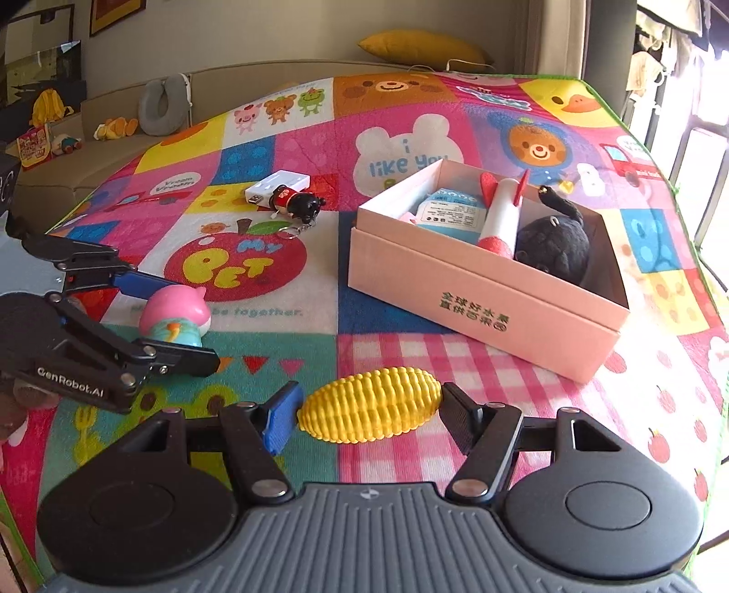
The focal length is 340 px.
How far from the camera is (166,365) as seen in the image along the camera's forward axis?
6.02 inches

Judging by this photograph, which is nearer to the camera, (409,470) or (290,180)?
(409,470)

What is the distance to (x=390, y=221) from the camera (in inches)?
8.59

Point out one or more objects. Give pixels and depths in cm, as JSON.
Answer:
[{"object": "yellow cushion", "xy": [419, 49], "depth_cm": 81.5}, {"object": "open pink box", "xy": [477, 309], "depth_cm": 22.1}, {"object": "yellow corn toy", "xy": [369, 410], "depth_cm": 11.3}]

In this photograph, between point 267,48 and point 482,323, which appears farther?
point 267,48

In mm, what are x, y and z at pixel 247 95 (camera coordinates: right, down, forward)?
(-477, -824, 1078)

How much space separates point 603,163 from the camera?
1.227 feet

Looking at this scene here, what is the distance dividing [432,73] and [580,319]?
601 mm

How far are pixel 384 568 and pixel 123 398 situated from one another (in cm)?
14.1

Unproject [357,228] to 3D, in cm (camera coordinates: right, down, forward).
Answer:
(-0.8, -5.4, 23.2)

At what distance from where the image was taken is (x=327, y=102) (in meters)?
0.465

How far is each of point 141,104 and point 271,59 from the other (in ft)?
2.123

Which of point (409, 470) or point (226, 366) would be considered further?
point (226, 366)

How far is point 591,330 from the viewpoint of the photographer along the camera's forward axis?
0.186m

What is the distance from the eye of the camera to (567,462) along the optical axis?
5.9cm

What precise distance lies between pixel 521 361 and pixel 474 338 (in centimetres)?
3.8

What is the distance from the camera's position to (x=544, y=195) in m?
0.282

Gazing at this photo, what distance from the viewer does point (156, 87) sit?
1.061 m
